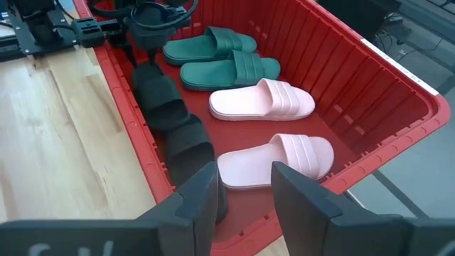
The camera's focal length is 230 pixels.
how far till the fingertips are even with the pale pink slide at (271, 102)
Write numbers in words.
sixteen inches
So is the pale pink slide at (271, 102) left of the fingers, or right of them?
right
